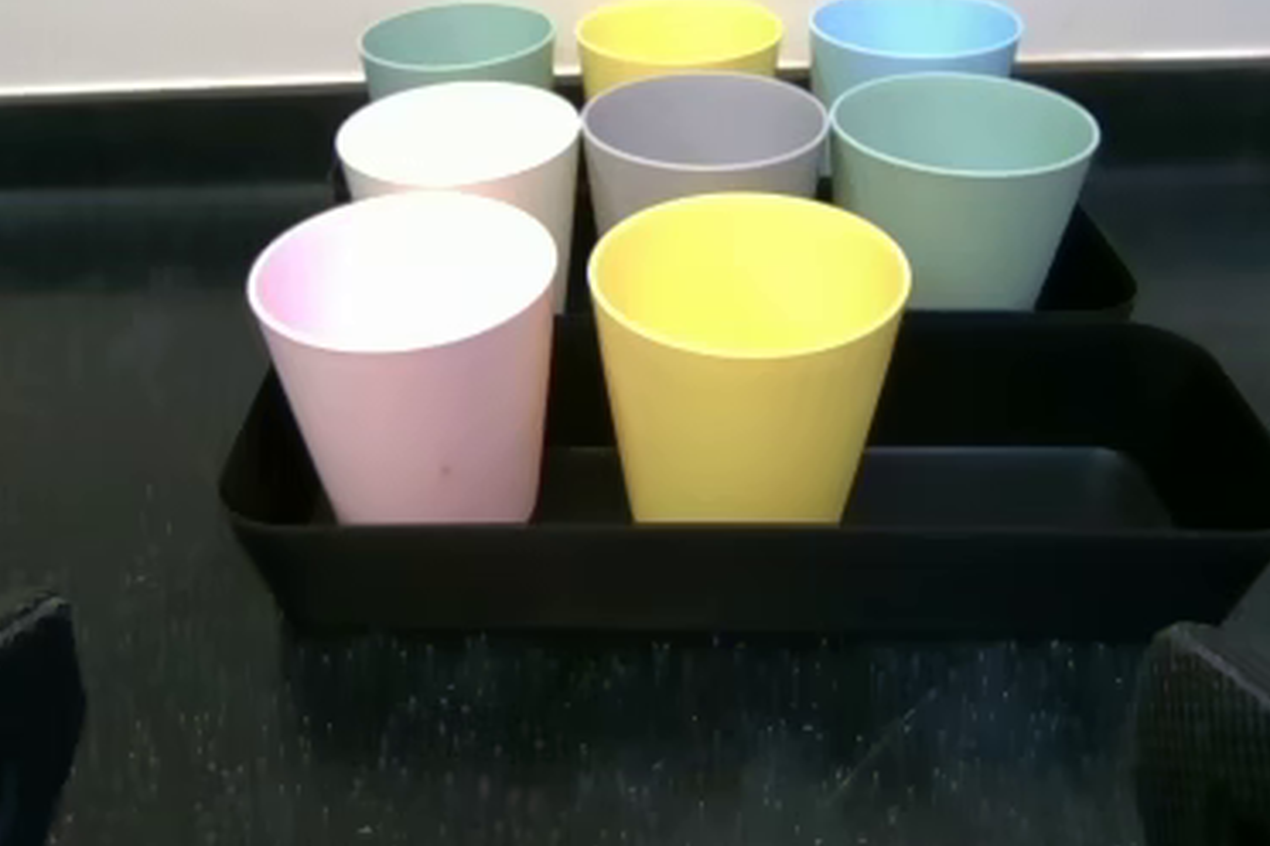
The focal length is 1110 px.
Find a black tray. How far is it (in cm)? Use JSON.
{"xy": [1083, 489], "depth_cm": 31.3}
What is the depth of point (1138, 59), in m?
0.453
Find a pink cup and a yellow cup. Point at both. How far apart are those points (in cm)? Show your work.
Pink cup: at (401, 288), depth ≈ 28.5 cm
Yellow cup: at (749, 281), depth ≈ 28.7 cm
Offset across the image ≈ 9.0 cm
Depth offset = 28.7 - 28.5 = 0.2 cm
Distance = √(offset across the image² + depth offset²) = √(9.0² + 0.2²) = 9.0 cm
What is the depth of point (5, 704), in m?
0.087
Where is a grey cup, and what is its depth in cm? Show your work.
Location: (694, 134)
Opposite edges: (589, 160), (825, 121)
Size in pixels = √((825 - 589)² + (160 - 121)²) = 239 px
True size ≈ 7.3 cm
Depth = focal length × true size / size in pixels = 1110 × 7.3 / 239 = 33.9 cm
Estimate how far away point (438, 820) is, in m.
0.243
